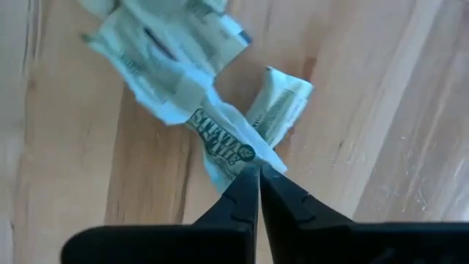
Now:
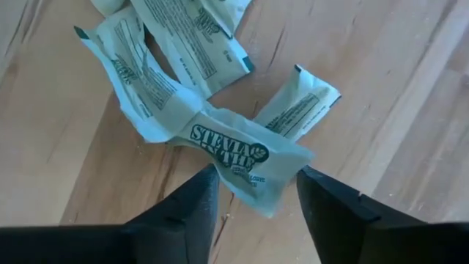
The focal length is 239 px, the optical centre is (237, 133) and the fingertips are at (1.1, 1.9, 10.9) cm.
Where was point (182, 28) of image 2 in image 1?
[176, 15]
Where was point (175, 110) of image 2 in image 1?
[185, 94]
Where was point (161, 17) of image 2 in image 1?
[154, 9]
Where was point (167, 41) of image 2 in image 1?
[164, 30]
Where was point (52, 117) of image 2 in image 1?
[76, 121]
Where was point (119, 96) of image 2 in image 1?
[133, 87]
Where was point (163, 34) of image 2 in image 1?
[159, 25]
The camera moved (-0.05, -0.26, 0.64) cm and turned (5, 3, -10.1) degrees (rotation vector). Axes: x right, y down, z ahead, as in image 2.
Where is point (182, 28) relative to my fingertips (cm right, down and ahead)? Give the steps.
Same point in image 1: (176, 15)
Lens distortion: small
Corrected for the turn = (176, 15) rotated by (-5, -3, 10.1) degrees = (185, 29)
Parallax in x = 185 - 182 = 3 px, too small to triangulate
Depth by eye ≈ 10.0 cm
Right of the camera = (x - centre x) * depth / focal length = (182 - 237) * 10.0 / 239 = -2.3 cm
Down from the camera = (y - centre y) * depth / focal length = (28 - 133) * 10.0 / 239 = -4.4 cm
From the fingertips = (right, down, depth) - fingertips = (-2.3, -4.4, 10.0) - (1.1, 1.9, 10.9) = (-3.4, -6.3, -0.9) cm
Would the fingertips close on that exact spot? no
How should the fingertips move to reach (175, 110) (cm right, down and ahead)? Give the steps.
Same point in image 1: (185, 94)
Lens distortion: small
Corrected for the turn = (185, 94) rotated by (-5, -3, 10.1) degrees = (178, 105)
Parallax in y = 105 - 110 = -5 px, too small to triangulate
Depth by eye ≈ 9.5 cm
Right of the camera = (x - centre x) * depth / focal length = (175 - 237) * 9.5 / 239 = -2.5 cm
Down from the camera = (y - centre y) * depth / focal length = (110 - 133) * 9.5 / 239 = -0.9 cm
From the fingertips = (right, down, depth) - fingertips = (-2.5, -0.9, 9.5) - (1.1, 1.9, 10.9) = (-3.6, -2.8, -1.4) cm
Would the fingertips close on that exact spot? no
